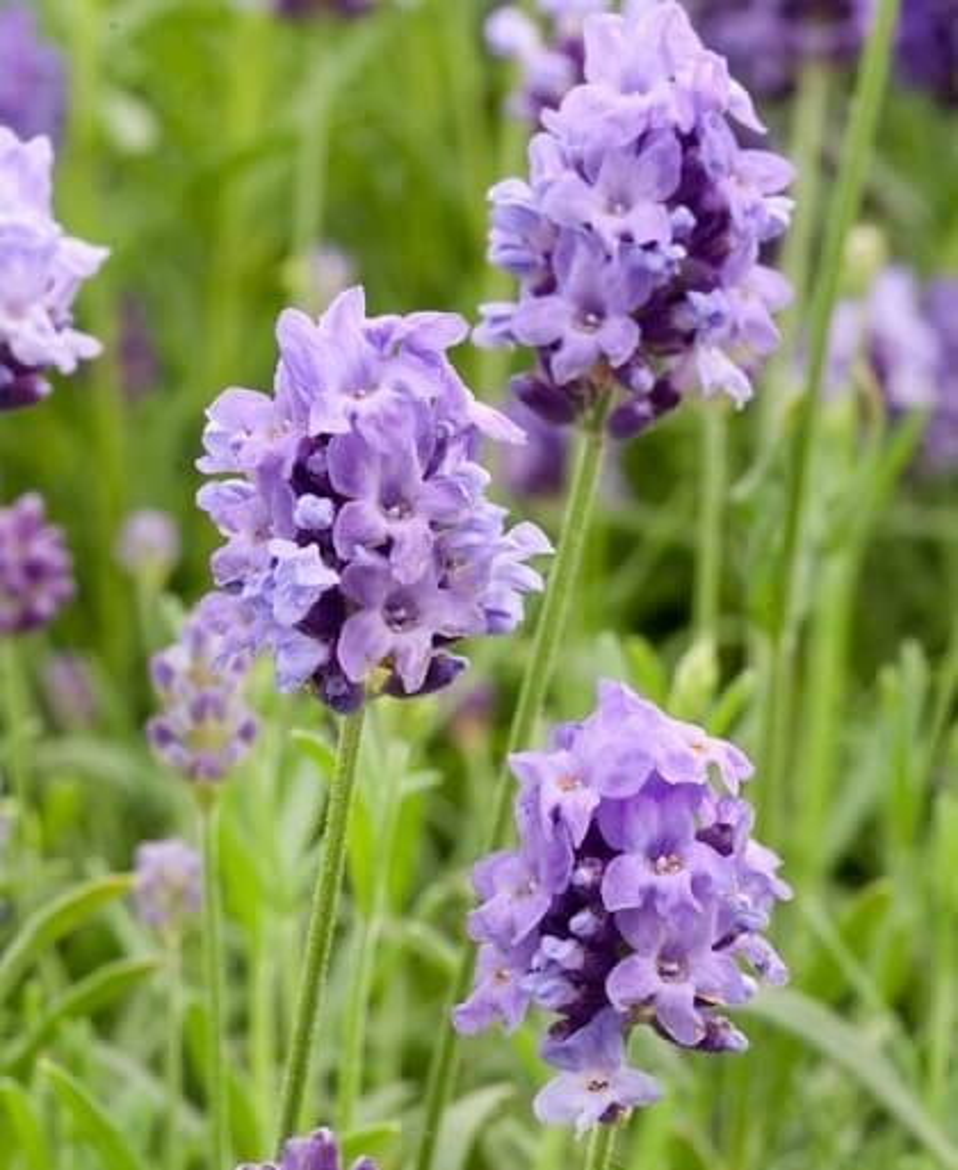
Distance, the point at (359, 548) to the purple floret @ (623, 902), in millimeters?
35
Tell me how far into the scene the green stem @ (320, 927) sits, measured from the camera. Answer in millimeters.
319
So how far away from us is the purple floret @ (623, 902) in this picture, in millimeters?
304
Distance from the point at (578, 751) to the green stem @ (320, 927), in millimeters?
28
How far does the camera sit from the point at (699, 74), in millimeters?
345
